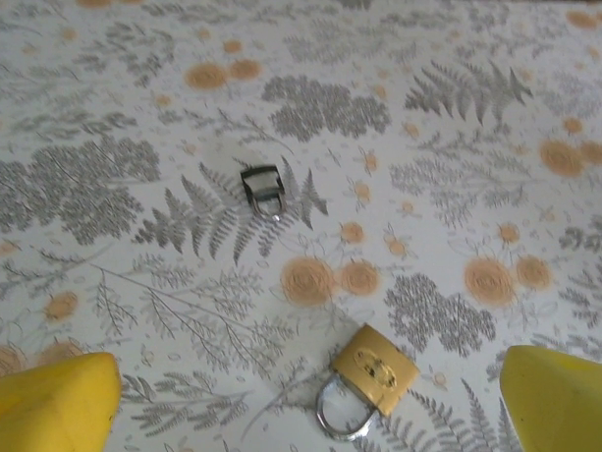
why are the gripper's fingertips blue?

they're actually yellow, not blue

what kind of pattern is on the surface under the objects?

it has grey fern and leafy sprigs with round orange flowers on a pale background.

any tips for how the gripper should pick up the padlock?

grip it by the sides of its body

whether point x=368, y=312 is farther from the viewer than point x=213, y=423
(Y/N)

Y

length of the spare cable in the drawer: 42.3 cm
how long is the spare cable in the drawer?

42.3 cm

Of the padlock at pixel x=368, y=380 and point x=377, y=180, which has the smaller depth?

The padlock at pixel x=368, y=380

